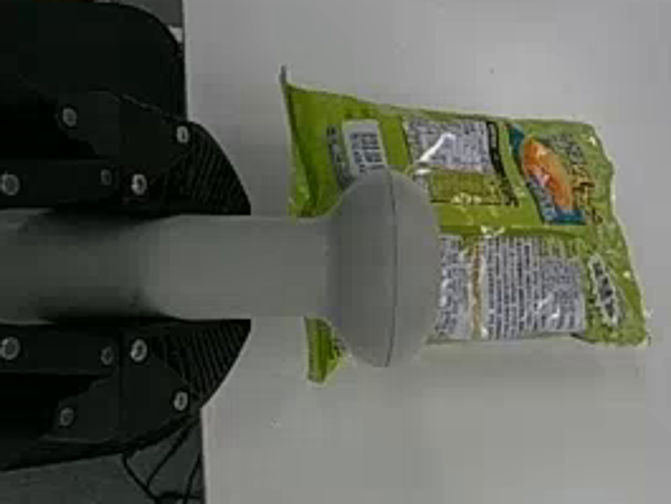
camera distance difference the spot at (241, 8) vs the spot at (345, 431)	6.6 cm
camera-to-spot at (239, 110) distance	34.1 cm
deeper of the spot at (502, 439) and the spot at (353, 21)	the spot at (353, 21)
